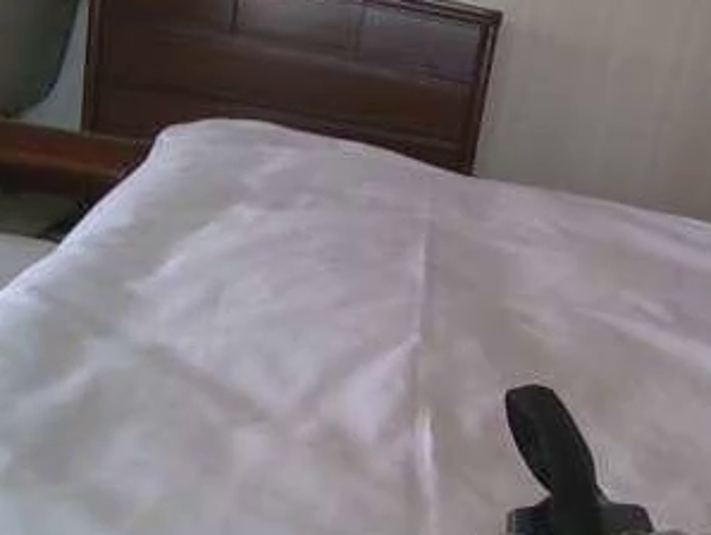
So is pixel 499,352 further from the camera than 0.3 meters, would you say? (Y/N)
Y

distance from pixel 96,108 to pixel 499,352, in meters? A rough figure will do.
That's roughly 2.4 meters.

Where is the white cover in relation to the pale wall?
The white cover is in front of the pale wall.

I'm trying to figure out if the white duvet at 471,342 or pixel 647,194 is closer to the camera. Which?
The white duvet at 471,342 is closer.

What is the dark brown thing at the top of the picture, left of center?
A wooden headboard

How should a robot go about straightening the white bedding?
Grip it gently by an edge and pull slowly so the creases flatten without snagging the fabric.

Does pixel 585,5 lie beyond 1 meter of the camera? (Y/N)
Y

